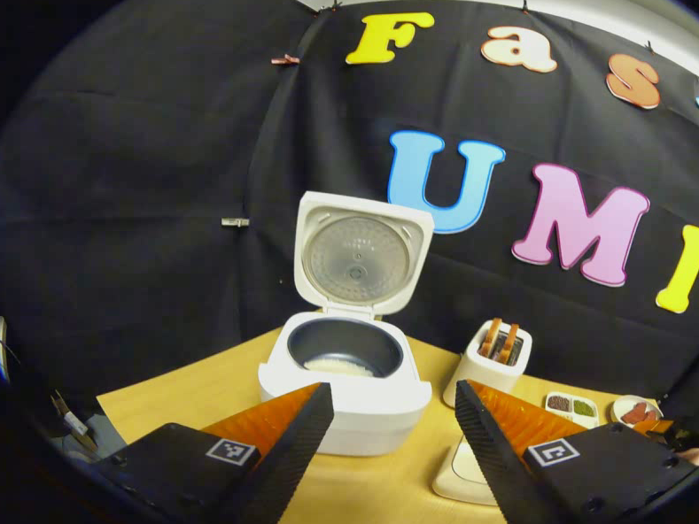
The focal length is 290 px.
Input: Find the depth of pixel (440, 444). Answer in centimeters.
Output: Approx. 39.1 cm
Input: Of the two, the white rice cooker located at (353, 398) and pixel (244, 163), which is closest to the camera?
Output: The white rice cooker located at (353, 398)
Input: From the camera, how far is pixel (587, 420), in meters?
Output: Approx. 0.360 m
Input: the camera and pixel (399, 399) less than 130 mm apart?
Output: No
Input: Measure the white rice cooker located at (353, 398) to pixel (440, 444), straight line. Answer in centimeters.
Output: Approx. 26.4 cm
